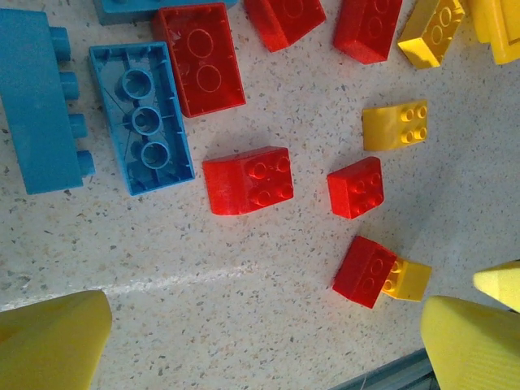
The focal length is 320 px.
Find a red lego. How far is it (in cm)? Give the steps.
Position in the image: (246, 182)
Endpoints: (208, 191), (290, 172)
Size in the image = √((290 − 208)² + (191 − 172)²) = 84 px
True size ≈ 5.0 cm
Depth = focal length × true size / size in the image = 320 × 5.0 / 84 = 19.0 cm
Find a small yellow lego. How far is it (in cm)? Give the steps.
Position in the image: (396, 126)
Endpoints: (392, 106), (399, 147)
Size in the image = √((399 − 392)² + (147 − 106)²) = 42 px
True size ≈ 3.1 cm
Depth = focal length × true size / size in the image = 320 × 3.1 / 42 = 23.6 cm
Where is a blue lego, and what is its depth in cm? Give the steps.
Position in the image: (132, 73)
Endpoints: (126, 45), (160, 188)
Size in the image = √((160 − 126)² + (188 − 45)²) = 147 px
True size ≈ 6.3 cm
Depth = focal length × true size / size in the image = 320 × 6.3 / 147 = 13.7 cm
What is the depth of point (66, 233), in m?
0.15
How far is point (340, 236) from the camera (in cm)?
25.1
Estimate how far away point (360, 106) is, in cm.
23.5
